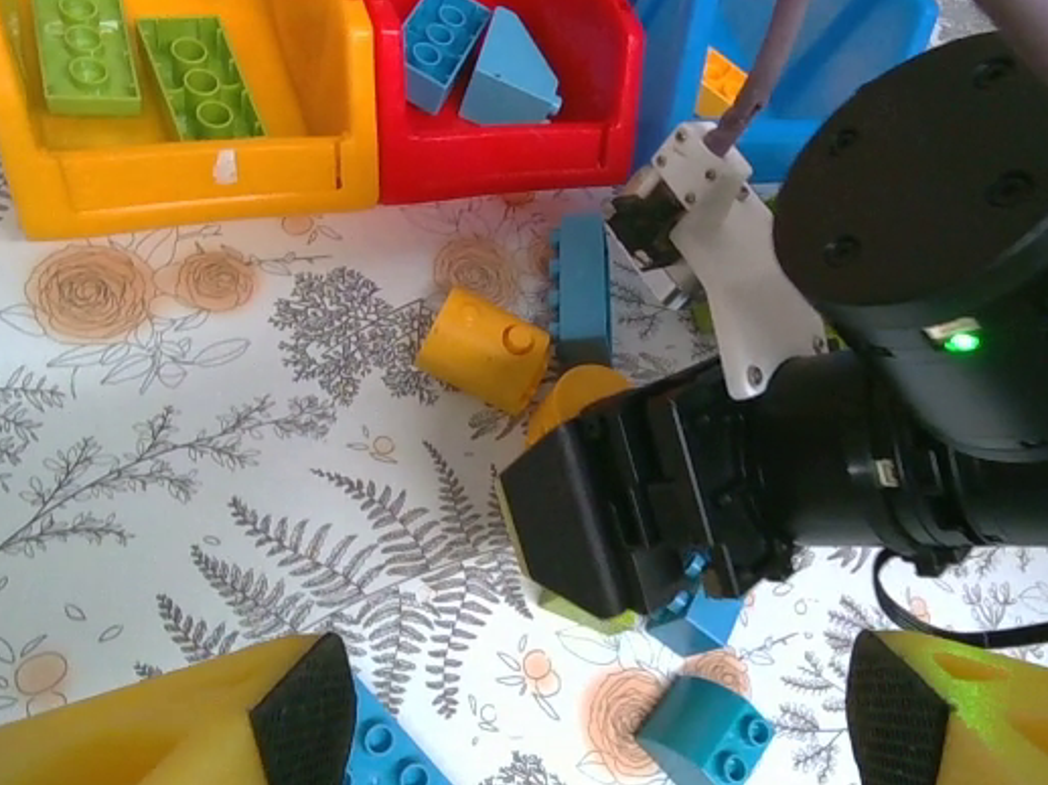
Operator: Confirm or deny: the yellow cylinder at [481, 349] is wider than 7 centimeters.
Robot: no
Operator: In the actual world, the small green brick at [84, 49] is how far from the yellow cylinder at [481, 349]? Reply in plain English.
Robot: I'd say 19.0 centimeters.
